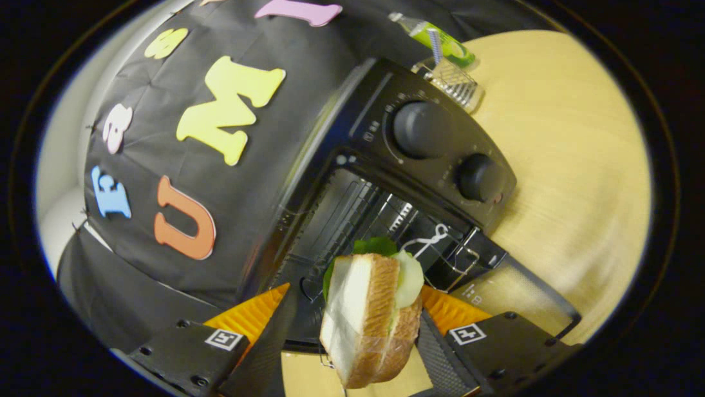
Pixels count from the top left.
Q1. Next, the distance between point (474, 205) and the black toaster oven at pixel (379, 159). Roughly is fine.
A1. My estimate is 81 millimetres.

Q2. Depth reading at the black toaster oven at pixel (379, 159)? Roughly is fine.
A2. About 104 millimetres from the camera.

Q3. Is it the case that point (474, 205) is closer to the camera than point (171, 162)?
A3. yes

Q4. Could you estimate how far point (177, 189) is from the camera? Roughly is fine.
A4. I'd say 560 millimetres.

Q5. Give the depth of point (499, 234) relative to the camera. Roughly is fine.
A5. I'd say 155 millimetres.

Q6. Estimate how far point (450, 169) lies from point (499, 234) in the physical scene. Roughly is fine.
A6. My estimate is 102 millimetres.

